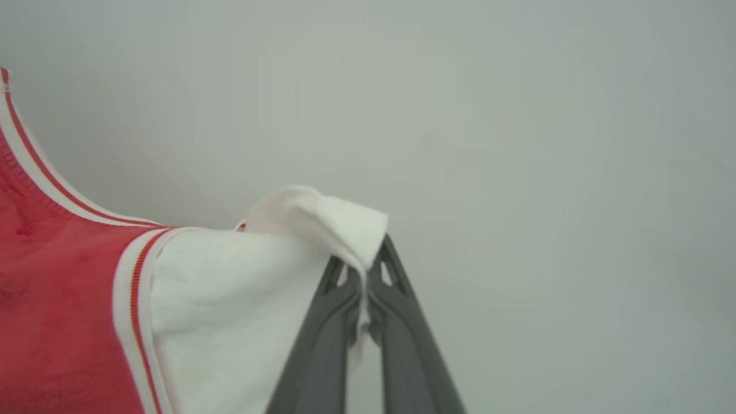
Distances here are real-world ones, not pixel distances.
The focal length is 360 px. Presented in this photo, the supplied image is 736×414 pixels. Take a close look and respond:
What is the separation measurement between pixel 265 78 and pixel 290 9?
0.054m

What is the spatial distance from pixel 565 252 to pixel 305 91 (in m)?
0.247

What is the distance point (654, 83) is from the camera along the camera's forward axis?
0.270 meters

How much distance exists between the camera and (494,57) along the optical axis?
0.275 meters

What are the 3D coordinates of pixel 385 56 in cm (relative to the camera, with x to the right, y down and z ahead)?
(1.3, -11.5, 27.6)

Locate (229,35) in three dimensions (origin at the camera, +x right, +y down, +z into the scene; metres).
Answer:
(-0.107, -0.132, 0.274)

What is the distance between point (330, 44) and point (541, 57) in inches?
6.30

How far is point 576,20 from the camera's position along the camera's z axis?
10.53 inches

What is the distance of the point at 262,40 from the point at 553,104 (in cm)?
22.9

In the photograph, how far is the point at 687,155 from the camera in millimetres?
275

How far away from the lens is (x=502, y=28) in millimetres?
272

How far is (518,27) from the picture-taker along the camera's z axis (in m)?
0.271

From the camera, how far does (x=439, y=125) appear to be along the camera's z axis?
284mm

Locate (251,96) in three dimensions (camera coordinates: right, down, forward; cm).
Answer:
(-9.2, -8.8, 28.2)

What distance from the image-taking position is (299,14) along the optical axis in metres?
0.271

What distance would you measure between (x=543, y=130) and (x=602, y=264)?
0.396 feet

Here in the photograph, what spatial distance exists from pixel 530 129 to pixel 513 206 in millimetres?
61

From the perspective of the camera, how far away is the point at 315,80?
0.279m
